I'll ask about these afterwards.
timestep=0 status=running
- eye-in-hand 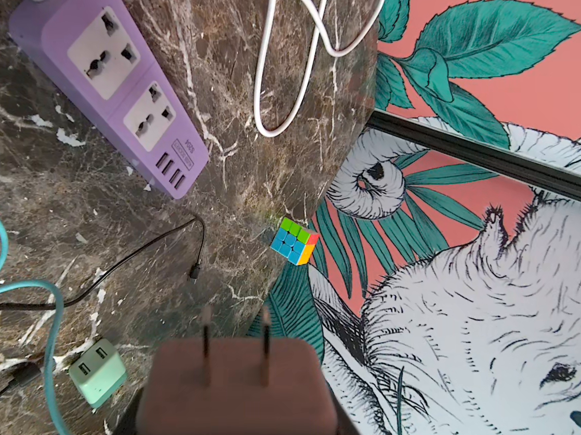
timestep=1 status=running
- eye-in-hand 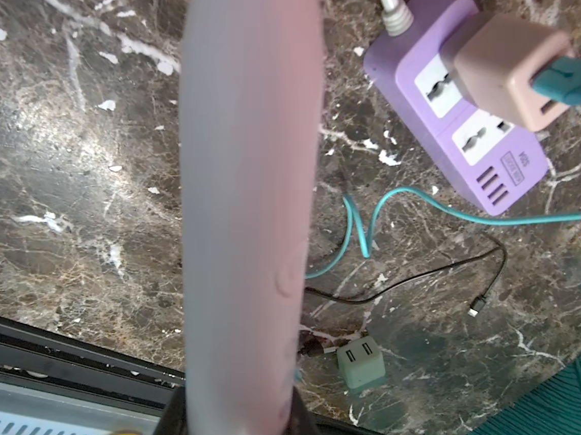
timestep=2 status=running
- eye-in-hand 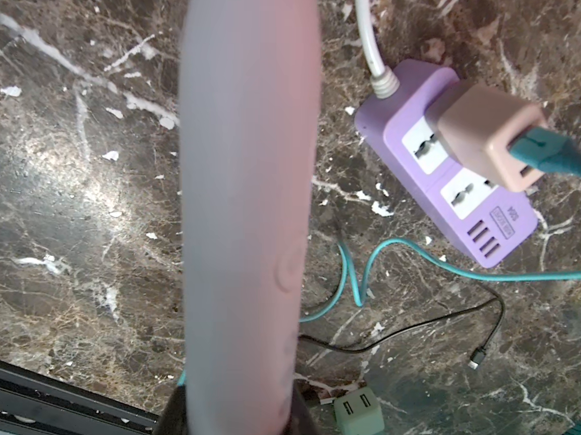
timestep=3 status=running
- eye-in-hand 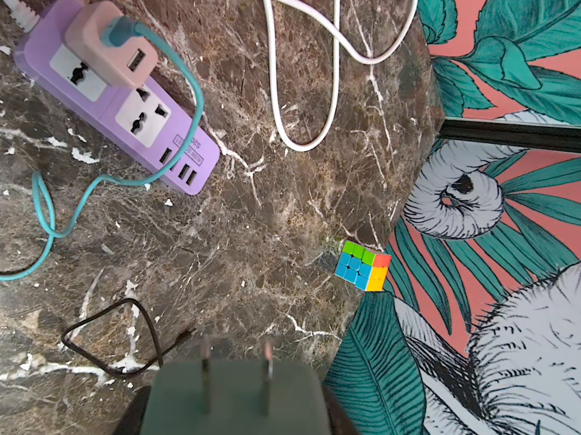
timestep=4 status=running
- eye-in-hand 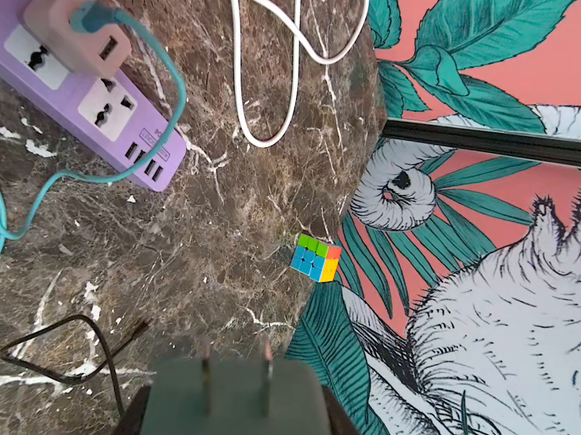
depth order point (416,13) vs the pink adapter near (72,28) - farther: point (416,13)
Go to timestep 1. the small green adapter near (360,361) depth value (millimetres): 358
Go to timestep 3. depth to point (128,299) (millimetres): 293
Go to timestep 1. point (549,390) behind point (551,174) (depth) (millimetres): 332
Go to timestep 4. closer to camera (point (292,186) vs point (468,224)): point (292,186)
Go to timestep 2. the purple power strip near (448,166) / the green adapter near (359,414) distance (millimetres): 241
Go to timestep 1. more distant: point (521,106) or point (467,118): point (467,118)
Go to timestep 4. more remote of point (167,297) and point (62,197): point (167,297)
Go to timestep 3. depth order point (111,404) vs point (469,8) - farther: point (469,8)
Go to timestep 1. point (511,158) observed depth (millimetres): 257
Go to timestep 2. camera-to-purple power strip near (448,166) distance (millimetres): 228
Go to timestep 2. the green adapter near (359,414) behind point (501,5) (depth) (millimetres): 122
